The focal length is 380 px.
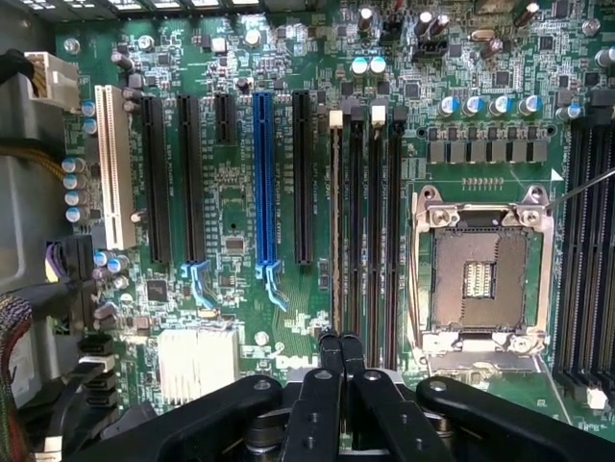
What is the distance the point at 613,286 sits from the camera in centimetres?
20.1

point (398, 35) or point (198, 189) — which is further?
point (198, 189)

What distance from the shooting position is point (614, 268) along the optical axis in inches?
7.85

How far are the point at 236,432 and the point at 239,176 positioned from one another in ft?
0.47

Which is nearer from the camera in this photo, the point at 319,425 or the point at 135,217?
the point at 319,425

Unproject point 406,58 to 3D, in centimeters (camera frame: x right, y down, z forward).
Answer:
(5.2, -9.2, 19.5)

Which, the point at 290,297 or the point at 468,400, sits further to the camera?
the point at 290,297

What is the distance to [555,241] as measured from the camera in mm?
201

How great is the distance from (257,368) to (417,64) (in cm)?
19.0

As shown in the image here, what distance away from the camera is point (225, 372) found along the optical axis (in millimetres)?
217

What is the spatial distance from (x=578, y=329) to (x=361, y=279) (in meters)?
0.12

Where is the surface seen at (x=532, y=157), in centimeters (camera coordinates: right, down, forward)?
(11.5, -4.0, 19.1)

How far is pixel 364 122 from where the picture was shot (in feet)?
0.60

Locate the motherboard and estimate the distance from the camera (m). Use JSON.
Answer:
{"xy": [240, 202], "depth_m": 0.210}

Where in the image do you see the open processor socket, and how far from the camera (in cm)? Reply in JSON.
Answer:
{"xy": [477, 274], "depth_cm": 20.5}

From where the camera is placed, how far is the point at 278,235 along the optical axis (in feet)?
0.69

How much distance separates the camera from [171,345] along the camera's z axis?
8.37 inches

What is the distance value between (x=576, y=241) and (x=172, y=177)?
8.70 inches

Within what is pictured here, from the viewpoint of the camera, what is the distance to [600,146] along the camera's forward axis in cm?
18.9
